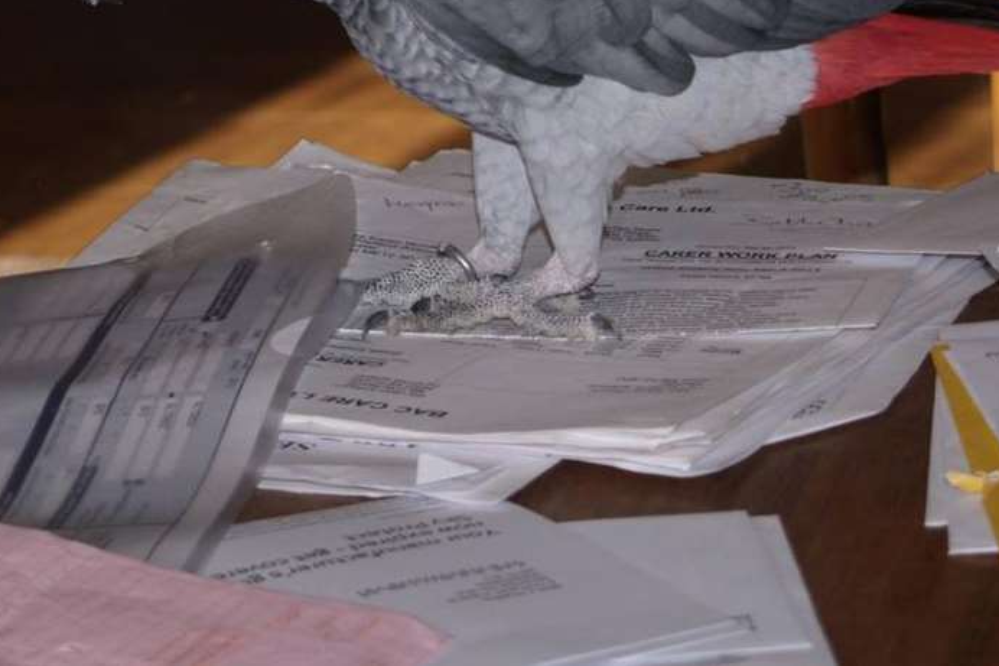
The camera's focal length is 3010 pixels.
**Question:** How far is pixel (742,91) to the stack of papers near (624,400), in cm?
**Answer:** 14.8 cm

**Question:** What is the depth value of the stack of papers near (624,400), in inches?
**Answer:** 32.4 in

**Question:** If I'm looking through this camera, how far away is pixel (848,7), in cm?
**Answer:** 91.1 cm

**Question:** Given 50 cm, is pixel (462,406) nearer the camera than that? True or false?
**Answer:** false

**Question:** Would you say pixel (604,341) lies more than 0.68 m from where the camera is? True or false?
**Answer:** true

